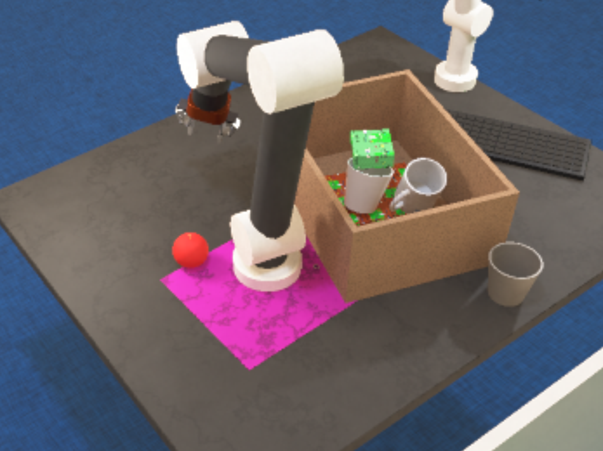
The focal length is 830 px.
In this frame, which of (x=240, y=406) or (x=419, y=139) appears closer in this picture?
(x=240, y=406)

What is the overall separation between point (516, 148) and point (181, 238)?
742 millimetres

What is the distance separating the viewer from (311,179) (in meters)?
1.48

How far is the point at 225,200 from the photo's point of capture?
1654 millimetres

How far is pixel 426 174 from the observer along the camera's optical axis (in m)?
1.62

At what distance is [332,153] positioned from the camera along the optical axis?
176.5 centimetres

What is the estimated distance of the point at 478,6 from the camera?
182.6 cm

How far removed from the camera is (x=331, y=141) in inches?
68.51

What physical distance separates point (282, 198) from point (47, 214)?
54.8 cm

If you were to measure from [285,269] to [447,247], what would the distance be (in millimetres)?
279

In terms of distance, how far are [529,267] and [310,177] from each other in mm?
403

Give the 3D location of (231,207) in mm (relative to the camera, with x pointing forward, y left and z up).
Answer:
(1640, 138, 37)

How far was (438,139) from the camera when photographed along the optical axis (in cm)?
163.4

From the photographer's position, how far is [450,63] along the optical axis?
1928 millimetres

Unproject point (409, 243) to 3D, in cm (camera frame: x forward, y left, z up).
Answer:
(142.2, -17.8, -3.0)
